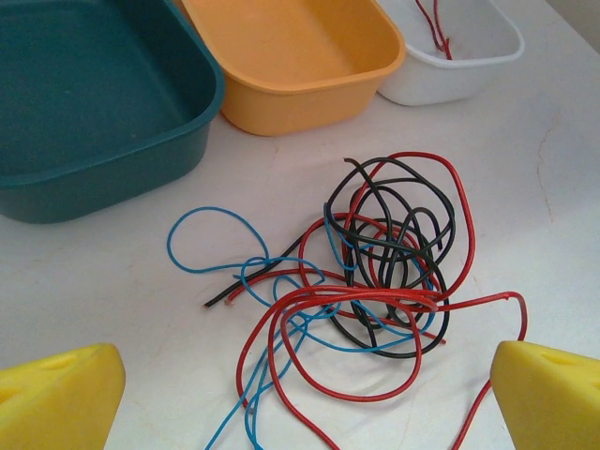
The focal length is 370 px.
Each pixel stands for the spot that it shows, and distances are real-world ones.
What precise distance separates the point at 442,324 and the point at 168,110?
0.259 meters

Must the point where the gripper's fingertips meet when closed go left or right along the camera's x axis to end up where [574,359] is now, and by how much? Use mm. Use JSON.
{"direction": "right", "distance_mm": 56}

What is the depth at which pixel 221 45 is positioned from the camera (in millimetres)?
340

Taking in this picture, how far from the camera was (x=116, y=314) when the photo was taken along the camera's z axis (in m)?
0.214

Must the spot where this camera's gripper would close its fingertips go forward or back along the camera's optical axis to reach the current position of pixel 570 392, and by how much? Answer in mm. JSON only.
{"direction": "back", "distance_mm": 26}

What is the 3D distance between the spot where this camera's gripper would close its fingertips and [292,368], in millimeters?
141

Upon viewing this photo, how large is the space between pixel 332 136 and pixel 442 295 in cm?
16.7

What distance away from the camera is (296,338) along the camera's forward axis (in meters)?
0.233

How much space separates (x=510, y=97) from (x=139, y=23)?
1.307ft

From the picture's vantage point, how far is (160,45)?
11.23 inches

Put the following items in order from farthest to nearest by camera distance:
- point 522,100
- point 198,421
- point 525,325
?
point 522,100
point 525,325
point 198,421

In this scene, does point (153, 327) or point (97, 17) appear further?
point (97, 17)

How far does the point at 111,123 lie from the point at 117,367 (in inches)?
9.15

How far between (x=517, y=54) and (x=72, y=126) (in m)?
0.392

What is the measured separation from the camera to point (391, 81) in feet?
1.116

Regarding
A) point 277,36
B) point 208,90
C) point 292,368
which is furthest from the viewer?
point 277,36

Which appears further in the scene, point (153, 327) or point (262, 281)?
point (262, 281)

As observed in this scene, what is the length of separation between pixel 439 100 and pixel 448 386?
0.271 meters

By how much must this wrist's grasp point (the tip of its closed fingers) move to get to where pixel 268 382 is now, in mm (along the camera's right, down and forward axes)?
(-20, 59, 123)

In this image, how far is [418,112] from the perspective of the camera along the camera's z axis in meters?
0.372

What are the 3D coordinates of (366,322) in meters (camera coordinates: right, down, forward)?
(0.042, 0.064, 0.238)

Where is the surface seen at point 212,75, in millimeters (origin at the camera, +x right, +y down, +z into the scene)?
(-57, -97, 238)

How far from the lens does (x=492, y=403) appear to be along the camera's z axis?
0.244m

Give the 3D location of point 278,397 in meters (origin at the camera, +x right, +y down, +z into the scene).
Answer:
(-0.013, 0.101, 0.214)

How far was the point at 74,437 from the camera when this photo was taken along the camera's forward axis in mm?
77

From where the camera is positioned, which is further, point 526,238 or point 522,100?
point 522,100

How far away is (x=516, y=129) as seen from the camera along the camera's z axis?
39.9 cm
